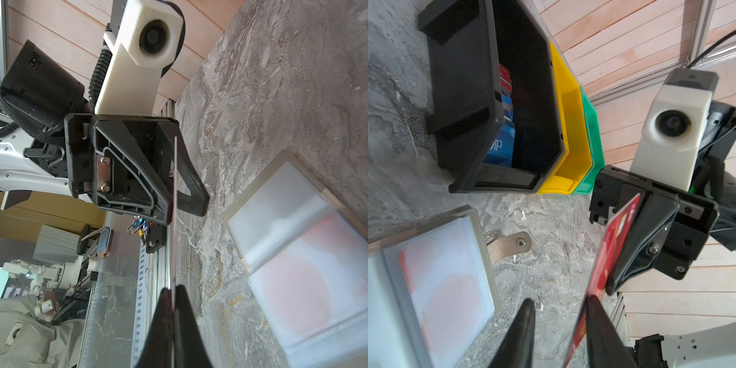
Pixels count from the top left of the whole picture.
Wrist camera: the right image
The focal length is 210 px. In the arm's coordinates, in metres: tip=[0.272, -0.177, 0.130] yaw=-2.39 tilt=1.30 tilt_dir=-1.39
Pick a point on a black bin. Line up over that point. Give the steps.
Black bin: at (462, 79)
Going straight down, the gripper lands at: (416, 310)
Error right in the picture: about -0.033 m, ignoring height (the point only appears right of the landing spot because of the viewpoint)
Error up in the picture: about 0.155 m
Picture right, in the arm's axes = (cos(yaw), sin(yaw)) = (cos(-2.39), sin(-2.39)) = (-0.731, -0.683)
Picture up, in the arm's axes = (-sin(yaw), cos(yaw)) = (0.683, -0.731)
Move = error right * picture right + error up * picture up = -0.033 * (-0.731, -0.683) + 0.155 * (0.683, -0.731) = (0.130, -0.091) m
Goal = tip + move = (0.272, -0.177) + (0.130, -0.091) = (0.402, -0.268) m
Distance to move = sqrt(0.130^2 + (-0.091)^2) = 0.159 m
Lined up to begin with (within 0.02 m)? 0.159 >= 0.02, so no
